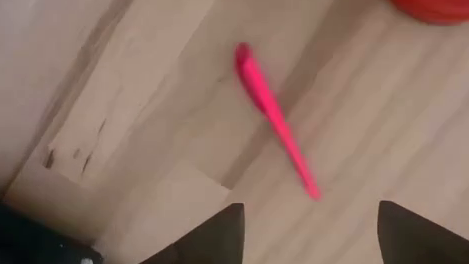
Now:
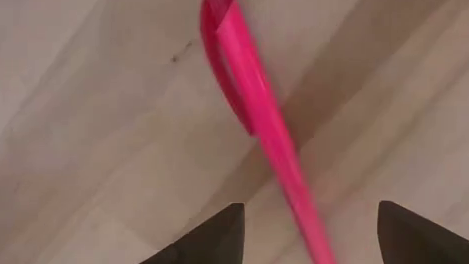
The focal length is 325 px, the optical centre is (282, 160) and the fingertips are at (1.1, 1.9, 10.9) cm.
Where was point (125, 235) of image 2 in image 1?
[196, 173]
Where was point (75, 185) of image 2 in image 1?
[168, 150]
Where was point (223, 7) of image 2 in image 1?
[245, 58]
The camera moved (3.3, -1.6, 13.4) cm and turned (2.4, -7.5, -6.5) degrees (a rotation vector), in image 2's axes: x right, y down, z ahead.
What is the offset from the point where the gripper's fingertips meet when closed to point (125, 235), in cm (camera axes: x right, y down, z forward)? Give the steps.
In image 1: (196, 173)
Lens distortion: small
Without the rotation = (196, 173) rotated by (-2.4, 7.5, 6.5) degrees = (238, 179)
Disparity in x = 238 - 125 = 113 px
Pixels from centre = 238 - 282 = -44 px
Depth = (focal length · move right - pixels from centre · move ahead) / disparity = (325 · 3.3 - (-44) · 13.4) / 113 = (1072.5 - (-589.6)) / 113 = 1662.1 / 113 = 14.7 cm
Right of the camera = (x - centre x) · depth / focal length = (125 - 282) · 14.7 / 325 = -7.1 cm
Down from the camera = (y - centre y) · depth / focal length = (235 - 160) · 14.7 / 325 = 3.4 cm
Offset = (right, down, depth) - fingertips = (-7.1, 3.4, 14.7) - (1.1, 1.9, 10.9) = (-8.2, 1.5, 3.8) cm
Between the fingers? no
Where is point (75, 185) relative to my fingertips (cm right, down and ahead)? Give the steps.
In image 1: (168, 150)
Lens distortion: small
Without the rotation = (168, 150) rotated by (-2.4, 7.5, 6.5) degrees = (215, 154)
Disparity in x = 215 - 75 = 140 px
Pixels from centre = 215 - 282 = -67 px
Depth = (focal length · move right - pixels from centre · move ahead) / disparity = (325 · 3.3 - (-67) · 13.4) / 140 = (1072.5 - (-897.8)) / 140 = 1970.3 / 140 = 14.1 cm
Right of the camera = (x - centre x) · depth / focal length = (75 - 282) · 14.1 / 325 = -9.0 cm
Down from the camera = (y - centre y) · depth / focal length = (185 - 160) · 14.1 / 325 = 1.1 cm
Offset = (right, down, depth) - fingertips = (-9.0, 1.1, 14.1) - (1.1, 1.9, 10.9) = (-10.1, -0.8, 3.2) cm
Between the fingers? no
